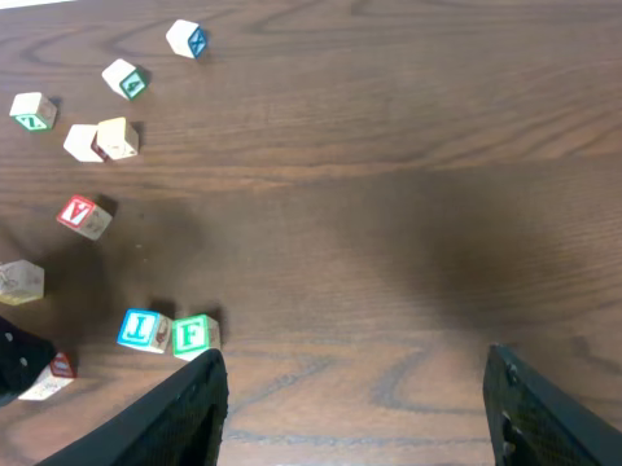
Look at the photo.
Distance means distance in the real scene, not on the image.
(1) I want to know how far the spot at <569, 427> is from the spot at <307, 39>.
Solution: I'd say 0.542 m.
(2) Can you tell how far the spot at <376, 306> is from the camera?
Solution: Roughly 0.376 m.
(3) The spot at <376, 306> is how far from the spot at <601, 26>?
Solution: The distance is about 0.436 m.
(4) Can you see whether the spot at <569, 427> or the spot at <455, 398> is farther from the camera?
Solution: It would be the spot at <455, 398>.
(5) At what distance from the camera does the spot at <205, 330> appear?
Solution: 0.360 m, roughly.
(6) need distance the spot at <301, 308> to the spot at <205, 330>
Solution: That's roughly 0.084 m.
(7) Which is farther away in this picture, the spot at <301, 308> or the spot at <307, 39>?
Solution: The spot at <307, 39>, it's more distant.
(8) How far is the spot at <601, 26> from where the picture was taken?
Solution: Estimated at 0.468 m.
